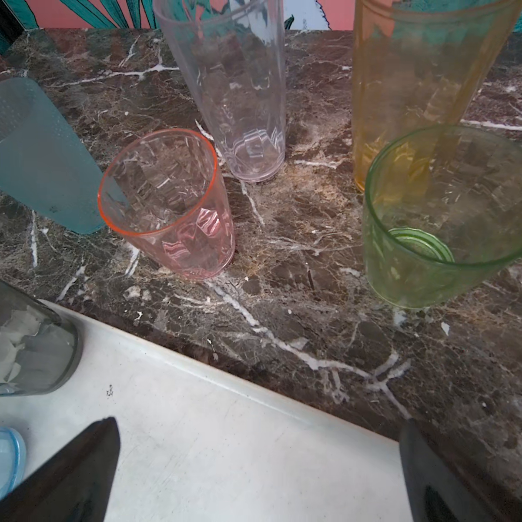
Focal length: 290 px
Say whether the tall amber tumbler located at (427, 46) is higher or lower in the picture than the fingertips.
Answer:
higher
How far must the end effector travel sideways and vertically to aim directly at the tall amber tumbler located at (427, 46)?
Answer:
right by 85mm; up by 114mm
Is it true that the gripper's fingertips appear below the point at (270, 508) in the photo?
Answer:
no
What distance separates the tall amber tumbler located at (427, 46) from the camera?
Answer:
143mm
